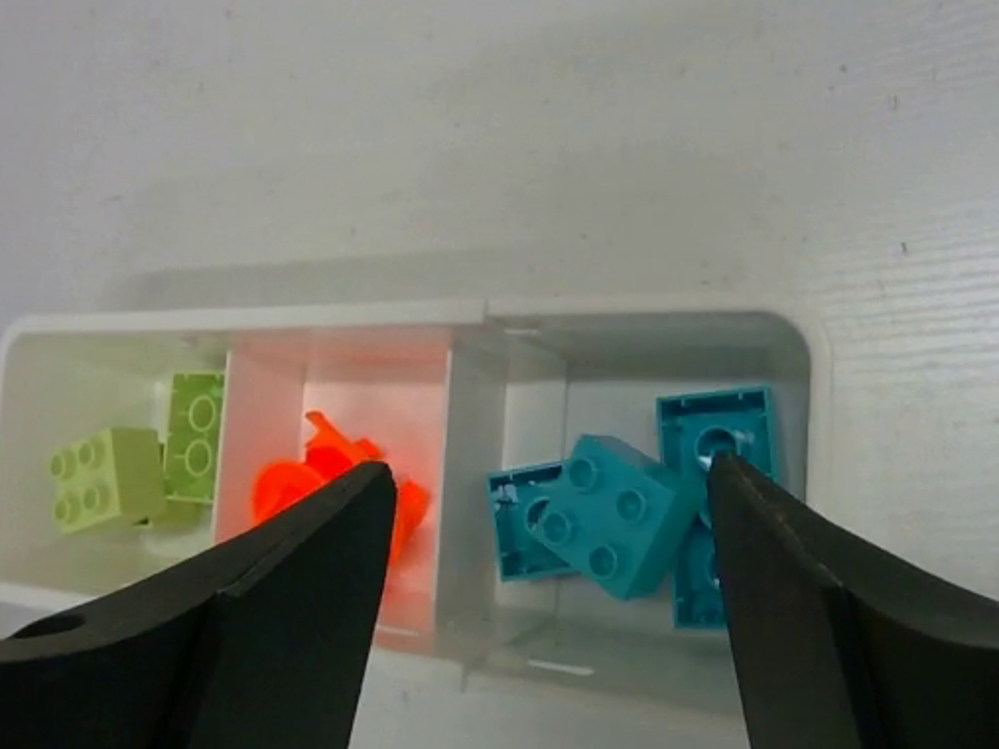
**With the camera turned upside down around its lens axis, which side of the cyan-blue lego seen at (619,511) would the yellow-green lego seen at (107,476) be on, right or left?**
right

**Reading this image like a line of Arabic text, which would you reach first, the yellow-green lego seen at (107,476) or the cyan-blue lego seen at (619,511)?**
the cyan-blue lego

